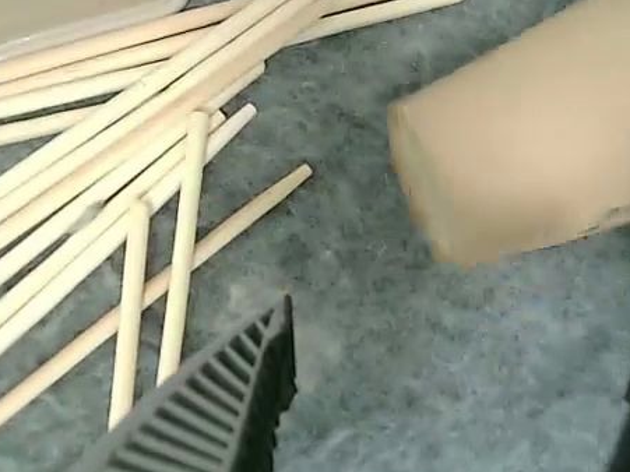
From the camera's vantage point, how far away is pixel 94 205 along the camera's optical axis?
0.566ft

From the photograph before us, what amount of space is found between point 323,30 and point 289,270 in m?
0.069

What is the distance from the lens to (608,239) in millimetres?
182

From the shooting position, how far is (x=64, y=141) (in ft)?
0.565

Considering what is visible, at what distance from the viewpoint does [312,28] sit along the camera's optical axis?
7.12 inches

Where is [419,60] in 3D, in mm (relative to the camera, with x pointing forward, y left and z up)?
(185, -31, 52)

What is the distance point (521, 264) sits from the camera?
7.09 inches

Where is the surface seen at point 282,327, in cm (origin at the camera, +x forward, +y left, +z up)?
(12.4, 0.6, -1.8)

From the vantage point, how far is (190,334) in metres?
0.175

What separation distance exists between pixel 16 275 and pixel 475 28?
146mm

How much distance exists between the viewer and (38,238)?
0.170 m

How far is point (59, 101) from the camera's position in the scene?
0.179 metres

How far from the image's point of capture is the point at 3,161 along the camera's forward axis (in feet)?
0.586

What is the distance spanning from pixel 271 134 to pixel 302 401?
7.6cm

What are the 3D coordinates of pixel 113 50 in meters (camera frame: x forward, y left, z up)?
(0.180, 0.055, 0.051)

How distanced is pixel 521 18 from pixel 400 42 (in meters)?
0.038

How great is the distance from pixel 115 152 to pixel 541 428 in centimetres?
14.0

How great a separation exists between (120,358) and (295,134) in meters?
0.077
